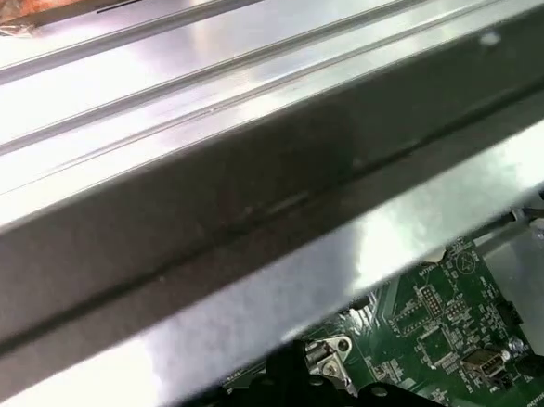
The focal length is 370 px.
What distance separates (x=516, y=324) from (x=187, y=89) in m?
0.227

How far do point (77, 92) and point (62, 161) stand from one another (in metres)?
0.040

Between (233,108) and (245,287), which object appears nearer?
(245,287)

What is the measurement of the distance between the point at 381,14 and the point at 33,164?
9.26 inches

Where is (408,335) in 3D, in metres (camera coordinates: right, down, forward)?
(0.071, 0.069, 0.191)

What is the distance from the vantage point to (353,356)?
183 mm

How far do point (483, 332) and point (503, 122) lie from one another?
0.655 ft

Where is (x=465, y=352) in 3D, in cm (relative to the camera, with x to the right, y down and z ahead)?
(10.4, 8.0, 19.6)

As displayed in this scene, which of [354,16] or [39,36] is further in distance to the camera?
[354,16]

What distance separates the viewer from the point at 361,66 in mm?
243

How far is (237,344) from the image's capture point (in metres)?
0.031

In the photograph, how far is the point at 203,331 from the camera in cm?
3.1

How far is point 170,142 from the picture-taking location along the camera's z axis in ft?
0.684

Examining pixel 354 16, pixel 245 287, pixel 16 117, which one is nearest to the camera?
pixel 245 287

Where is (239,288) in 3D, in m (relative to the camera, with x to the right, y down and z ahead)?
(-0.003, 0.007, 0.032)

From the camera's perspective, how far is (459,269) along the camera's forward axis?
206 millimetres

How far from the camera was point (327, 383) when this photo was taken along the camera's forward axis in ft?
0.313

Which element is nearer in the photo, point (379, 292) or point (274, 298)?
point (274, 298)

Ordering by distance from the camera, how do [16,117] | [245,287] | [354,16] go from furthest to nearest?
[354,16], [16,117], [245,287]

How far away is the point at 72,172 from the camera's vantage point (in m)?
0.194

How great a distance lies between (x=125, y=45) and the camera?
212mm

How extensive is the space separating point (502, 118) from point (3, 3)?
9.82 inches

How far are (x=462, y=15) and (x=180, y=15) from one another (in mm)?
198
